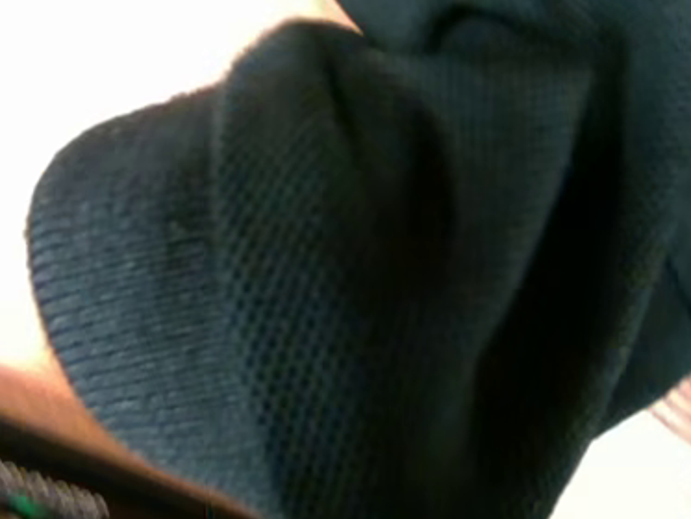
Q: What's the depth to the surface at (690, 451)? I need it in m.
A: 0.224 meters.
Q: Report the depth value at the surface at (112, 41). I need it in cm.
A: 15.8 centimeters.
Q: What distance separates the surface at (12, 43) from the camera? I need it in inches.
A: 6.3 inches.
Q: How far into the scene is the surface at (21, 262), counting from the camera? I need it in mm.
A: 193 millimeters.
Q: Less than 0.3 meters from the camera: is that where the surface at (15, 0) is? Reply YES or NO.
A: YES.
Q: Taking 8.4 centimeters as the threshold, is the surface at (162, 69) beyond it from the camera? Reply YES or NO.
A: YES.
